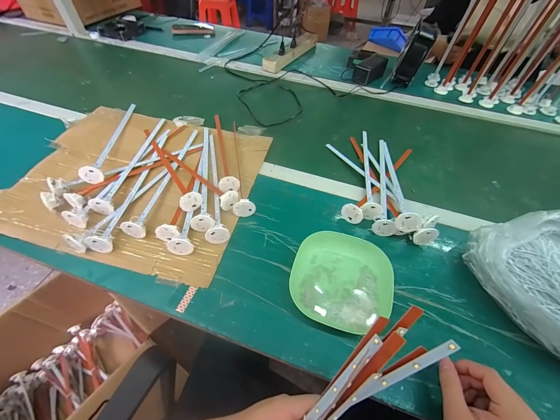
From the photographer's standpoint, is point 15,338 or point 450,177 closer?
point 450,177

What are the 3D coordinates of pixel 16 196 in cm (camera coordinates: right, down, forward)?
(-49.0, -2.4, 46.9)

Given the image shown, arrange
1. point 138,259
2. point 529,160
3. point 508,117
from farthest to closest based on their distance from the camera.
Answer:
point 508,117 > point 529,160 > point 138,259

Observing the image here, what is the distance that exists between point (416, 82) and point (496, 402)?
0.871 m

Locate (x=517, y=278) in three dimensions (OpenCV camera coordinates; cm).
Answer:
(31.6, 9.1, 33.6)

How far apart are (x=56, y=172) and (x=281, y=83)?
619 mm

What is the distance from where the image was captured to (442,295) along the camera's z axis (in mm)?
383

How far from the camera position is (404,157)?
588 millimetres

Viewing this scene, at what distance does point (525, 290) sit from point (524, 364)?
0.096 m

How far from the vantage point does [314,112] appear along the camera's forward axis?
695 millimetres

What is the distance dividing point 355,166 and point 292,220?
0.208 metres

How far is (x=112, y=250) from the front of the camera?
0.405 m

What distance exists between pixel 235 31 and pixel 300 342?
3.937 ft

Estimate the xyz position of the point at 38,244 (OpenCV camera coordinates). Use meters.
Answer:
(-0.393, 0.056, 0.410)

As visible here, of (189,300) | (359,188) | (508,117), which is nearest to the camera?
(189,300)

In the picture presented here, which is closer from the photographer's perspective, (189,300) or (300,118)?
(189,300)

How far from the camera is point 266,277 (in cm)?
39.3

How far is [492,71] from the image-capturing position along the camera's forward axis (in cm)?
79.1

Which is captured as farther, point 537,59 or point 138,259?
point 537,59

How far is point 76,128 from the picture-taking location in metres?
0.583

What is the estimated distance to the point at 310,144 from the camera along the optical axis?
0.603m

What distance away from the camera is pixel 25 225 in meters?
0.424

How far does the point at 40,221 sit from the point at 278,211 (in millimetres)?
411
